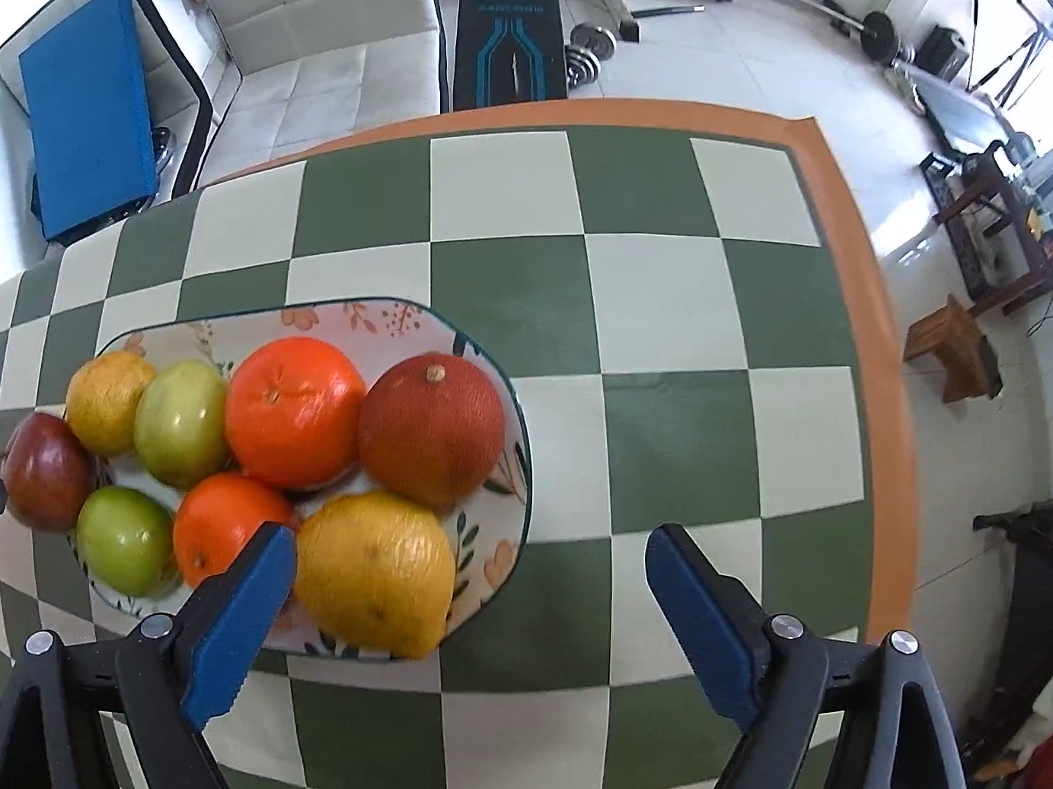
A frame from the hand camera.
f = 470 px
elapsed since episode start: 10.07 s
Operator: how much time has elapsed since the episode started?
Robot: 10.07 s have elapsed since the episode started.
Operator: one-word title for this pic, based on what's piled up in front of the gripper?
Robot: Fruit
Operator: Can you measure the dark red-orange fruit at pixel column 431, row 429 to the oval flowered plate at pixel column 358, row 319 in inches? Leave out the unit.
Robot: 3.1
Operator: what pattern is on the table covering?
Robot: It has a green and white checkerboard pattern.
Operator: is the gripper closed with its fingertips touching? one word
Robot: No
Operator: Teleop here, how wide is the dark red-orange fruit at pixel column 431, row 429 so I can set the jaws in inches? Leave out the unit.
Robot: 2.1
